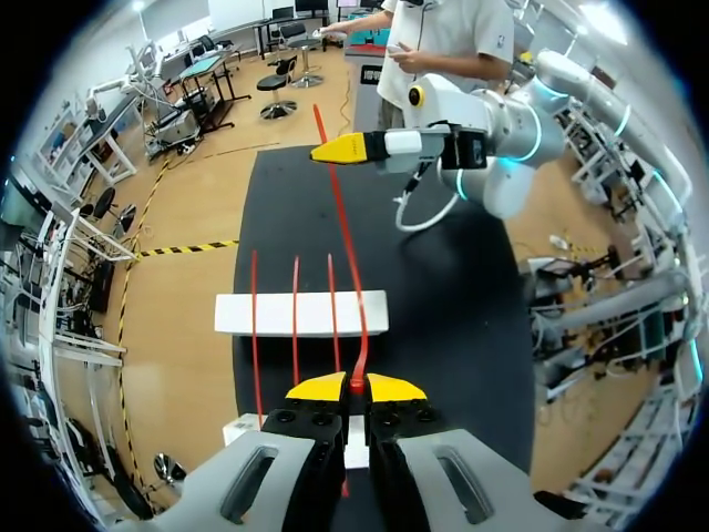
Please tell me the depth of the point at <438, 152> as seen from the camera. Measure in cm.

21.3 cm

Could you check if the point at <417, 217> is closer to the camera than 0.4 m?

no

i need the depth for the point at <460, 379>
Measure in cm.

42.3 cm

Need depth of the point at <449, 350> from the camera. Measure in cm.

44.2 cm

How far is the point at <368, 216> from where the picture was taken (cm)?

53.1 cm

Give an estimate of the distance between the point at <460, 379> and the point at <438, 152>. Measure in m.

0.426 m

